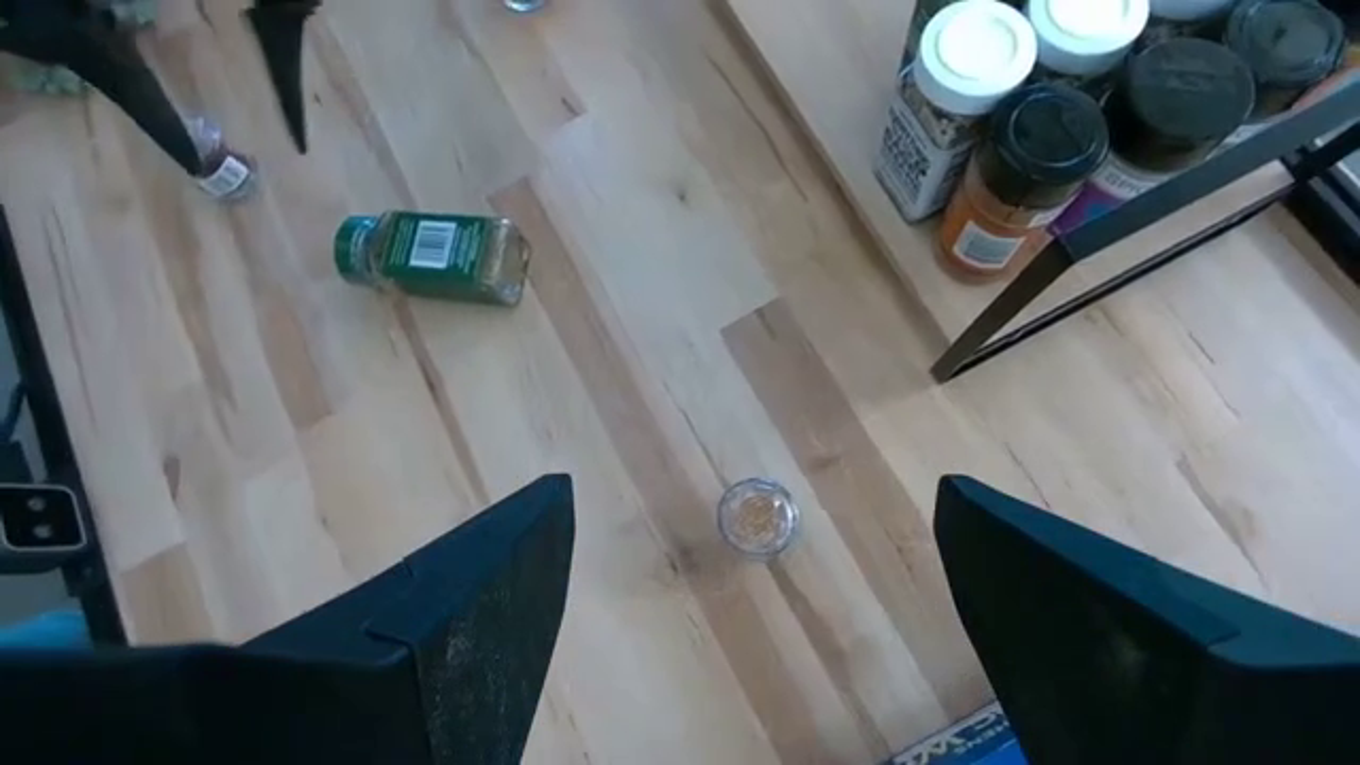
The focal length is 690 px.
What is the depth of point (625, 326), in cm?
42.3
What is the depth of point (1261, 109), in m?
0.266
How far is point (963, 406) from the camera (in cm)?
38.8
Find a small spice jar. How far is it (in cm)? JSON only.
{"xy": [1042, 151], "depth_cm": 26.0}
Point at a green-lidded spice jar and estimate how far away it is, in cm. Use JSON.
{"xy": [436, 256], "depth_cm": 40.0}
